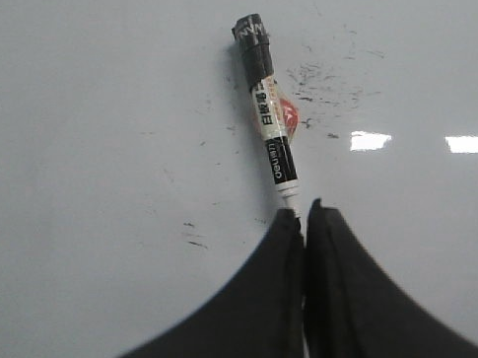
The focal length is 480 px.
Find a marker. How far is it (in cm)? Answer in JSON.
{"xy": [248, 32], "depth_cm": 30.1}
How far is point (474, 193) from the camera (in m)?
0.331
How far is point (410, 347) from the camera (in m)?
0.064
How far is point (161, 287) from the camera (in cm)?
32.0
